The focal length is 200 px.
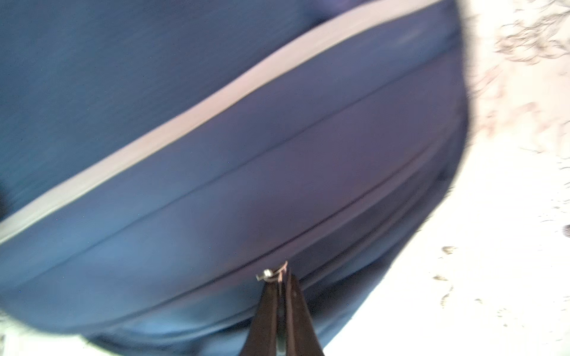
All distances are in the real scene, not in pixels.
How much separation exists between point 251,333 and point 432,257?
22.1cm

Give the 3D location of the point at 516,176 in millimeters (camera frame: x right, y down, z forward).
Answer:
(248, 3, 209)

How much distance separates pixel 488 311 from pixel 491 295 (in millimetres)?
16

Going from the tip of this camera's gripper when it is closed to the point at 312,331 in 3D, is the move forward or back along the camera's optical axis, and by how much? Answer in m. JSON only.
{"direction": "back", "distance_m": 0.030}

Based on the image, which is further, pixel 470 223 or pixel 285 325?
pixel 470 223

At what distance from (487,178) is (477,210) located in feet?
0.109

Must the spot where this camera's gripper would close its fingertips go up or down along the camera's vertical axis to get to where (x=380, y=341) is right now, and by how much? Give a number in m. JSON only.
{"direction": "down", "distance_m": 0.111}

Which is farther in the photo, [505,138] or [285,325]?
[505,138]

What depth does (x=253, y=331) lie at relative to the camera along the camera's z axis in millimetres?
64

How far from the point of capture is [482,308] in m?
0.211

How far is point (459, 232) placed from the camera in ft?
0.681

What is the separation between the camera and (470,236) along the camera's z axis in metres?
0.208

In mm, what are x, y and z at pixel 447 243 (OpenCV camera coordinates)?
(174, 68, 207)

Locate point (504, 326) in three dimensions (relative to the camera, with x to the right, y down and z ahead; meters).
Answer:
(0.239, 0.153, 0.213)

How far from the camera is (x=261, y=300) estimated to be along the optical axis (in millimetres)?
77

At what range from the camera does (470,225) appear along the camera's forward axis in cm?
20.8

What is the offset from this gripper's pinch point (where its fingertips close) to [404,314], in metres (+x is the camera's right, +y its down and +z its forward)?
(0.129, 0.085, 0.112)

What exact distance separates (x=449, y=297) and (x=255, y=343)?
24.8cm

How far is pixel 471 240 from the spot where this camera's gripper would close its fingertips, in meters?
0.231

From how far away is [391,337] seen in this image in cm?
20.6

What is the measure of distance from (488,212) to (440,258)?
0.068m

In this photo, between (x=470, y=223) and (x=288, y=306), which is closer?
(x=288, y=306)

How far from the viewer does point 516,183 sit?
210mm

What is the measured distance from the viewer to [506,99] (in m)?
0.206
